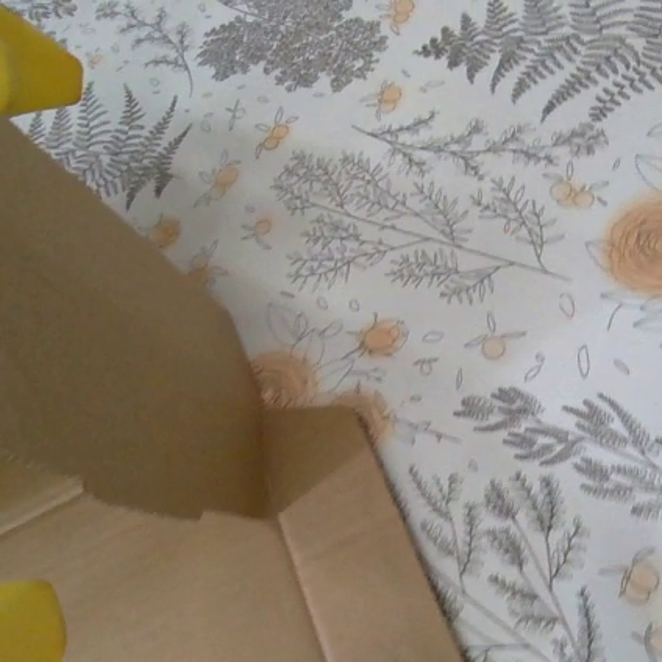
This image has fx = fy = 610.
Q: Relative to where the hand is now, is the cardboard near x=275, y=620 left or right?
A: Left!
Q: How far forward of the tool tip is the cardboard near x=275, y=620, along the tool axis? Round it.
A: I'd say 10cm.
